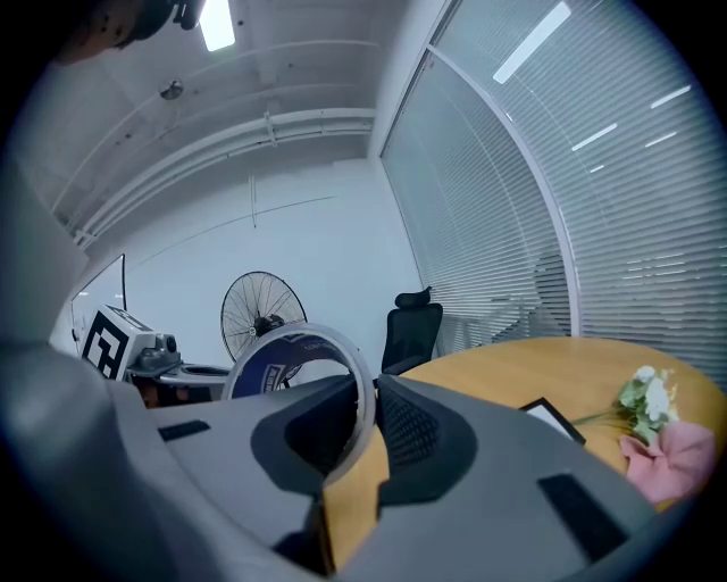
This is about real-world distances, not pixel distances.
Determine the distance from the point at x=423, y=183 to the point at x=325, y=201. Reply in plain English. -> Roughly 0.94 m.
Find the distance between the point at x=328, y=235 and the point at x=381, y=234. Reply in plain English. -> I get 0.48 m.
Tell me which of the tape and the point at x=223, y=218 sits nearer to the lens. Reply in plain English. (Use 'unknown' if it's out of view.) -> the tape
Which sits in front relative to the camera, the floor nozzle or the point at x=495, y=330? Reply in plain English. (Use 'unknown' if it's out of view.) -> unknown
